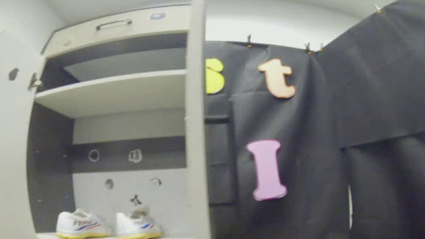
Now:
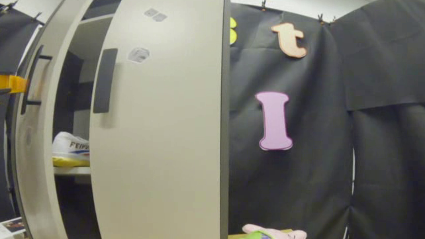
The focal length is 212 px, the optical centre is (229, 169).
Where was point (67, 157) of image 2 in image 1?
[72, 234]
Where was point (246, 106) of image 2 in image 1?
[238, 158]
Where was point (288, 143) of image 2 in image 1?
[282, 191]
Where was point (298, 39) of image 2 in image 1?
[286, 76]
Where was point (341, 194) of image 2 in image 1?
[339, 231]
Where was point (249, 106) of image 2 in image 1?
[241, 158]
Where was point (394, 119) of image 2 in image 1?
[388, 153]
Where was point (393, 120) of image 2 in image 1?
[386, 155]
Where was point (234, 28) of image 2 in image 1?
[220, 72]
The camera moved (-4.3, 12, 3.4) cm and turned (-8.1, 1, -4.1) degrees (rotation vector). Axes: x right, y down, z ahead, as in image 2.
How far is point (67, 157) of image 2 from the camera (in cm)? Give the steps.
In image 1: (72, 234)
Lens distortion: too large to triangulate
Estimated depth ≈ 33.8 cm
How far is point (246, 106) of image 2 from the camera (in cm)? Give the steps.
In image 1: (238, 158)
Lens distortion: too large to triangulate
Estimated depth ≈ 89.8 cm
